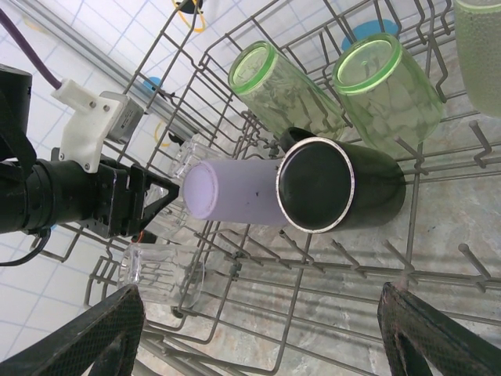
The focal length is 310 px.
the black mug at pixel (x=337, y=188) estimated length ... 12.7 centimeters.
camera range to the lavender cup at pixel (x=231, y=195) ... 30.5 centimeters.
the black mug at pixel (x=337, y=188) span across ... 7.3 centimeters.
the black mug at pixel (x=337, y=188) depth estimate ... 23.7 centimeters.
